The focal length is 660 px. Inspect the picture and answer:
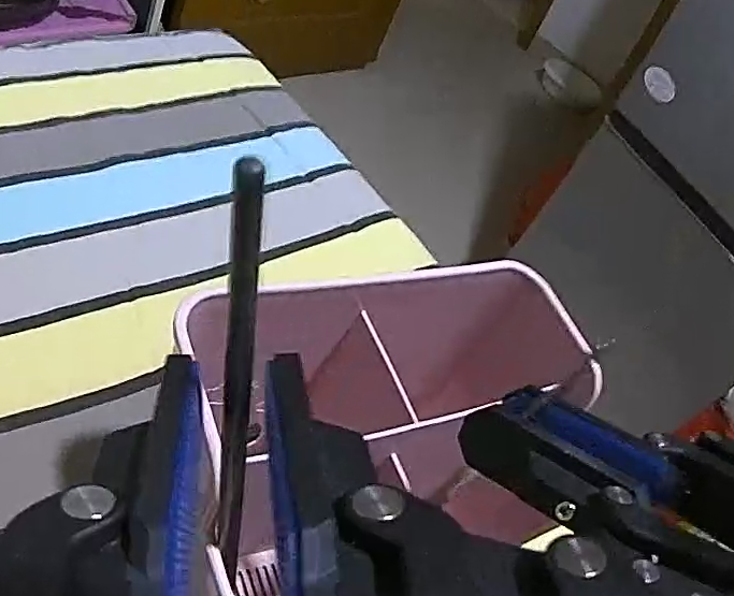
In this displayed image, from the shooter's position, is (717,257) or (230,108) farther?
(717,257)

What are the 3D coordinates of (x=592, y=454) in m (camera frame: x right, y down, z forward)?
(0.063, 0.044, 0.172)

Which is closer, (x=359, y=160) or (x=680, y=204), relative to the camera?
(x=680, y=204)

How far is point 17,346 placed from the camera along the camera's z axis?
0.956 ft

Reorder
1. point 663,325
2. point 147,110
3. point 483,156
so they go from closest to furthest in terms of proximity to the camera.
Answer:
point 147,110 → point 663,325 → point 483,156

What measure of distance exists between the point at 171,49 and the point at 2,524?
0.412 meters

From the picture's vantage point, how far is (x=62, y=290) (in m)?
0.323

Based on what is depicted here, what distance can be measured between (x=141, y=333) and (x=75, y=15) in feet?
3.493

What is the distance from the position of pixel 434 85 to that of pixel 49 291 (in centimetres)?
210.1

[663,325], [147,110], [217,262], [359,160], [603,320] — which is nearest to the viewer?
[217,262]

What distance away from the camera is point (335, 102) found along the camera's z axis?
74.40 inches

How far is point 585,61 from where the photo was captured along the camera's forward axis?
2.749 metres

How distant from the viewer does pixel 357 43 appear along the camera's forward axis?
1984 mm

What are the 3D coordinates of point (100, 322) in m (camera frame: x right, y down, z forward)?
(-0.137, 0.015, 0.323)

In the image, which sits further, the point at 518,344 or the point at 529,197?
the point at 529,197

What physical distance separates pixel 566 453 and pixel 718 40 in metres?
0.954

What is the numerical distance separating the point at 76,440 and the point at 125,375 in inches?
1.77

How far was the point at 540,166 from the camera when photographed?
84.94 inches

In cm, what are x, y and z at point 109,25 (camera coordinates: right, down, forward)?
(-50.5, -54.1, 116.2)

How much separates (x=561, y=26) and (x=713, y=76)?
2.119 m

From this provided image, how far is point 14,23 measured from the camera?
101.2 cm

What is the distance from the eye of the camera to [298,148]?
1.587 feet

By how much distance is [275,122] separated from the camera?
1.621 feet
